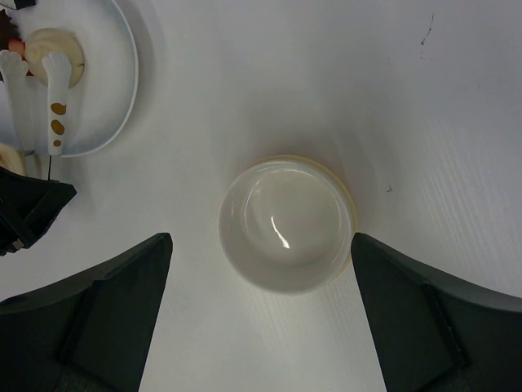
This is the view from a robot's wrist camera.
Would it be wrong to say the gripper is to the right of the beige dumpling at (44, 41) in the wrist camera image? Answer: No
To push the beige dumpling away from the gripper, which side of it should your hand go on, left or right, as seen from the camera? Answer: Right
